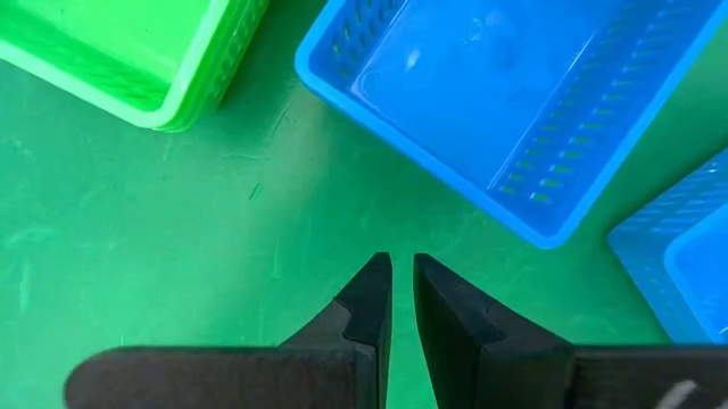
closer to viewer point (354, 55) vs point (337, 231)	point (354, 55)
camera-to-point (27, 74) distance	171 millimetres
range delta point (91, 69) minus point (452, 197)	-66 millimetres
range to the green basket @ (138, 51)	165 millimetres
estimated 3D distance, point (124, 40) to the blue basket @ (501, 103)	178 millimetres
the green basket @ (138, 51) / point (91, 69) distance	44 millimetres
